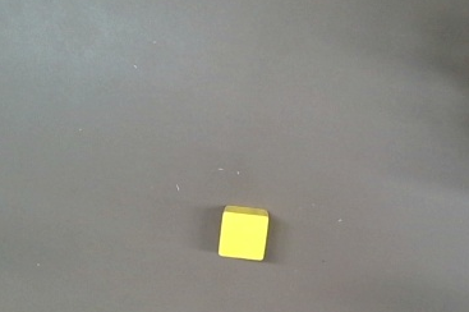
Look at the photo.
[request] What gripper opening do I need for the yellow block at pixel x=246, y=226? [meters]
[reply] 0.05
[request] Along the viewing direction, how far away is the yellow block at pixel x=246, y=226? [meters]
[reply] 0.53
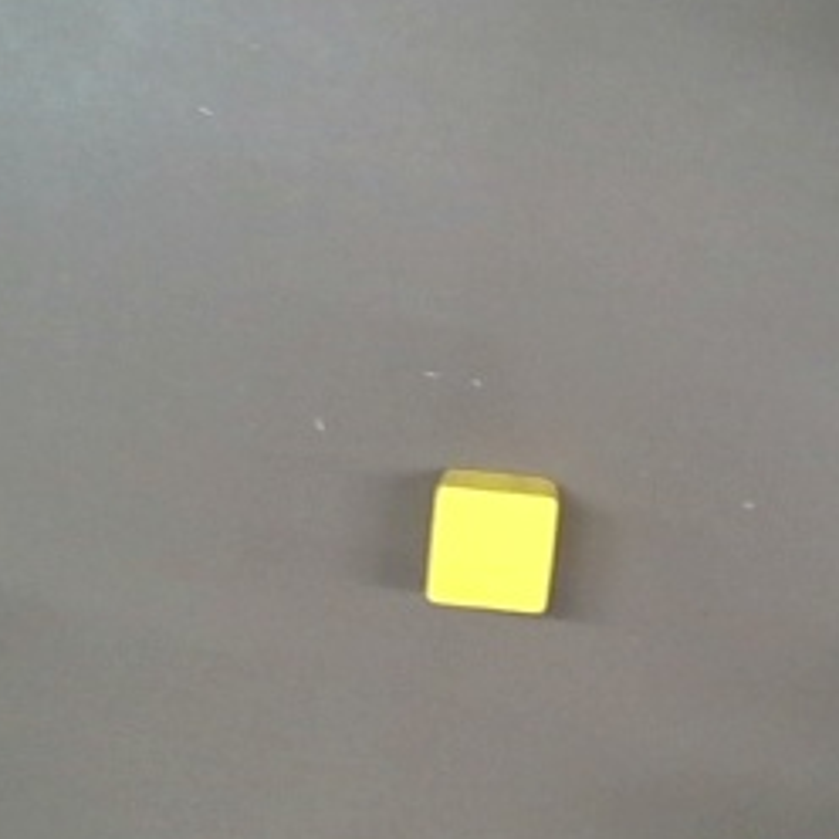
[request] Along the viewing direction, how far away is the yellow block at pixel x=492, y=549? [meters]
[reply] 0.54
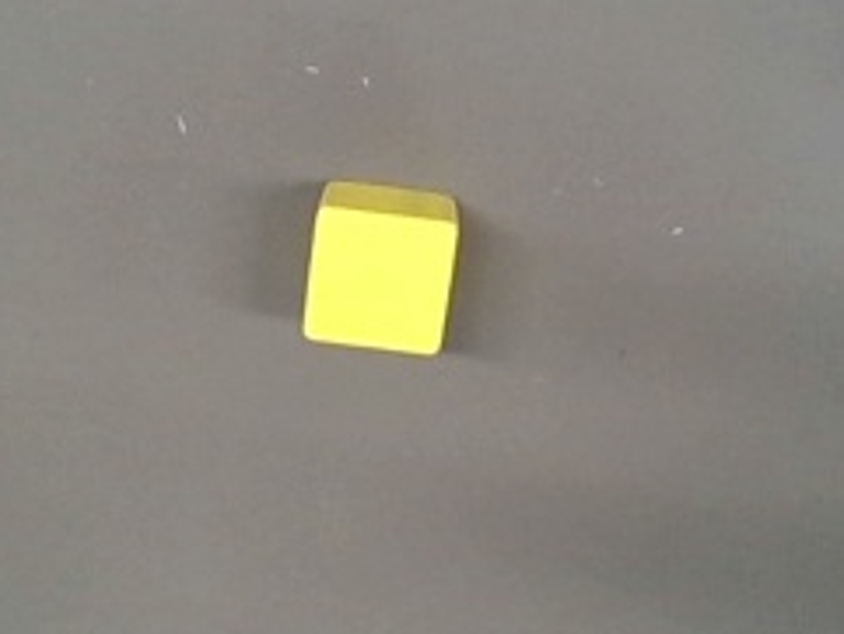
[request] Along the viewing direction, how far away is the block at pixel x=383, y=264? [meters]
[reply] 0.47
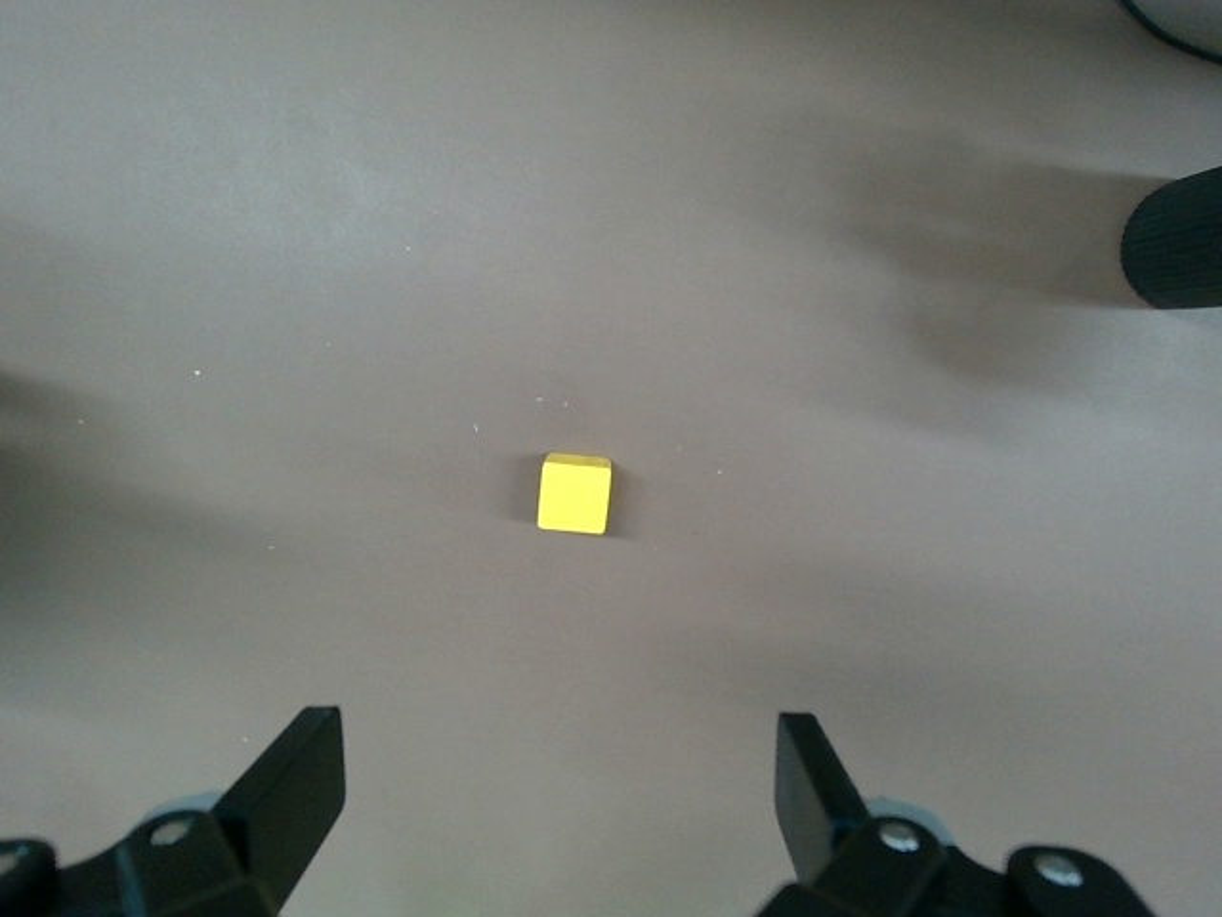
[request] Along the viewing direction, how far away is the yellow block at pixel x=575, y=486? [meters]
[reply] 0.53
